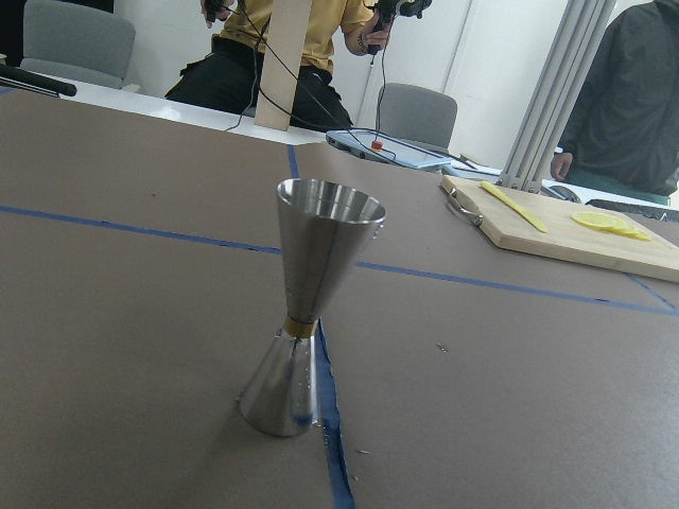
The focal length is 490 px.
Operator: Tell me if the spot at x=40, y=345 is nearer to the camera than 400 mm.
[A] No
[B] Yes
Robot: B
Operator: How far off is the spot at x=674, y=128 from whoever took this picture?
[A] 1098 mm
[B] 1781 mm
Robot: B
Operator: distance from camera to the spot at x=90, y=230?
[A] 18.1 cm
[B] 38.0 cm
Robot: B
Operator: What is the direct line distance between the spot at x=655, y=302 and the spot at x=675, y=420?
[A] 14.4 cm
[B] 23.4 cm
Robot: B
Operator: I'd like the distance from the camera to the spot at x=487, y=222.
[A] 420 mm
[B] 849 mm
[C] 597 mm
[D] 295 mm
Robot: C
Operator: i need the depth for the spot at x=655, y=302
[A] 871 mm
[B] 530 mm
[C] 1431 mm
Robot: B
